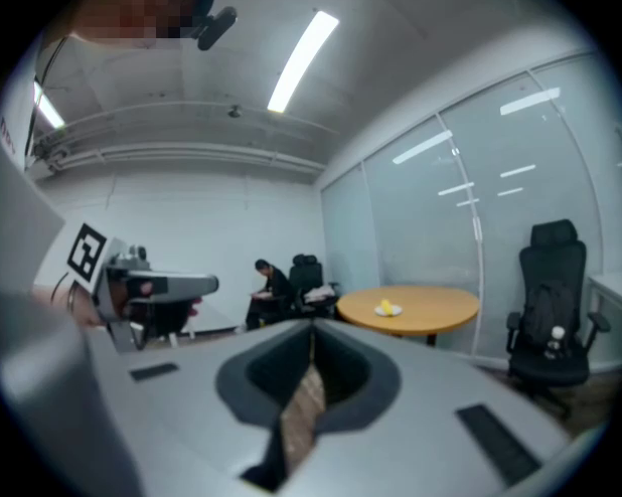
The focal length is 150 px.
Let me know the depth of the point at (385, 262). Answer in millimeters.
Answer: 1697 mm
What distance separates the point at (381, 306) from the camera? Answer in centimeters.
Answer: 84.7 cm
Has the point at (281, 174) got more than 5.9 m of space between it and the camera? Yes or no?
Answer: No
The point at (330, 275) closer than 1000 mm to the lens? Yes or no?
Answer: No
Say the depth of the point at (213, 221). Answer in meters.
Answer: 2.174 m
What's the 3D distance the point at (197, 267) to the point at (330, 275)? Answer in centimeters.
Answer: 221.0 cm
